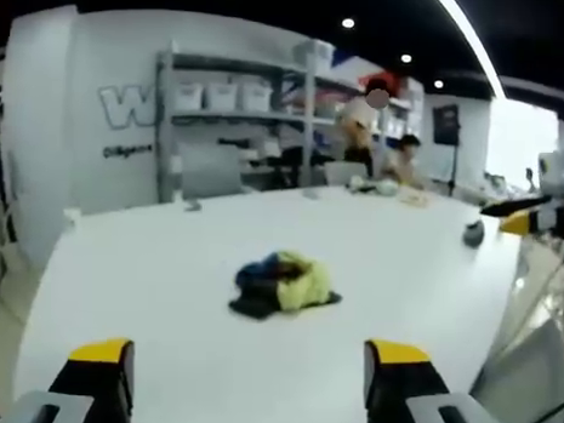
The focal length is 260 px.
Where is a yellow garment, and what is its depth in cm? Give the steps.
Location: (311, 290)
Opposite edges: (304, 257), (304, 307)
Span in pixels = 307 − 257 = 50 px
Physical span ≈ 10.2 cm
Depth = focal length × physical span / span in pixels = 260 × 10.2 / 50 = 53.0 cm
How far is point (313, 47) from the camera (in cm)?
238.5
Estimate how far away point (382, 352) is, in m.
0.091
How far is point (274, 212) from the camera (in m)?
1.020
